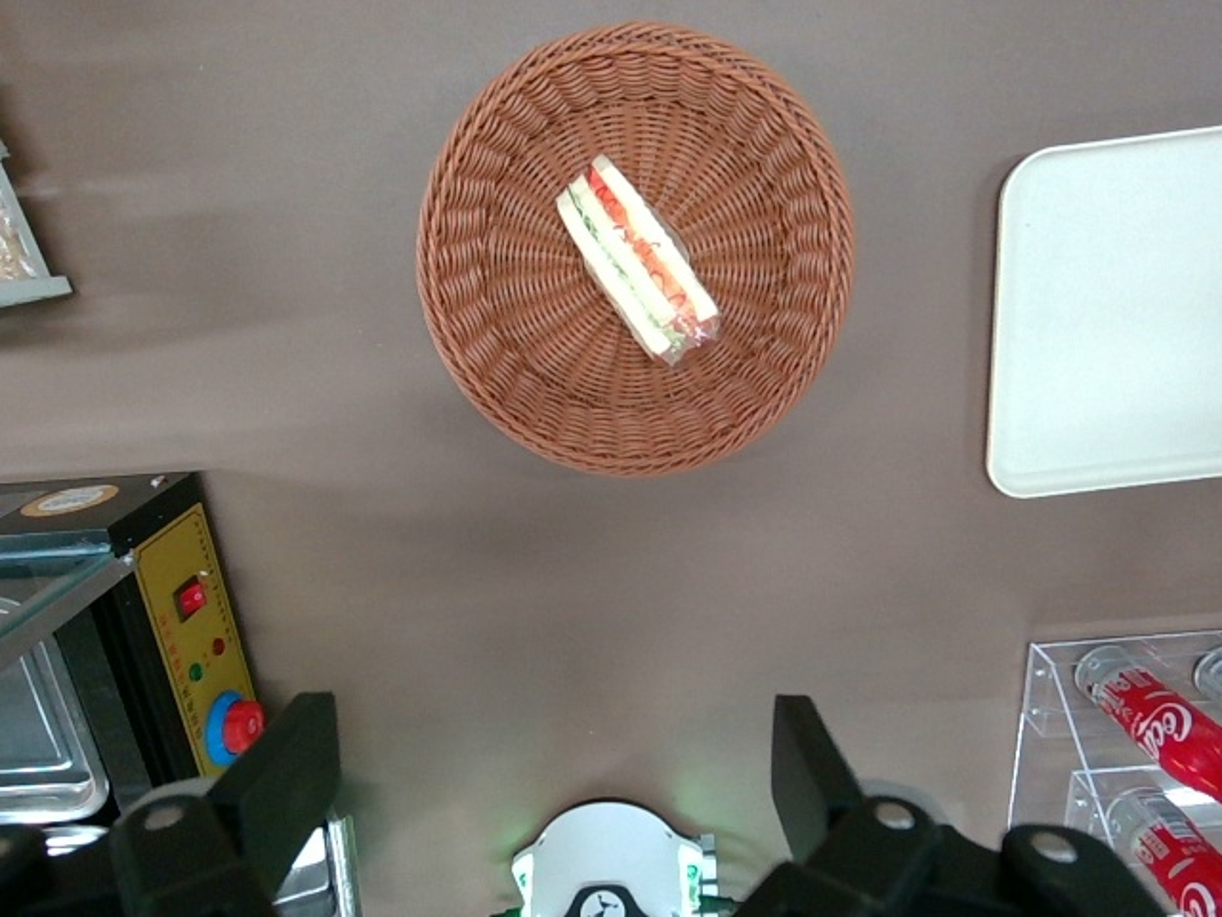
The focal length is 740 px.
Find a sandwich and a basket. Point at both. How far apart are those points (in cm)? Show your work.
Sandwich: at (636, 260), depth ≈ 45.7 cm
Basket: at (487, 344), depth ≈ 54.1 cm
Gap across the image ≈ 11.3 cm
Depth gap = 54.1 - 45.7 = 8.4 cm
Distance = √(gap across the image² + depth gap²) = √(11.3² + 8.4²) = 14.1 cm
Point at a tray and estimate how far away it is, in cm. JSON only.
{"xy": [1098, 411], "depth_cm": 58.6}
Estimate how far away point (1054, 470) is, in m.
0.603
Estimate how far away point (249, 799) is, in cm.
11.3
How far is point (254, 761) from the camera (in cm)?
12.0
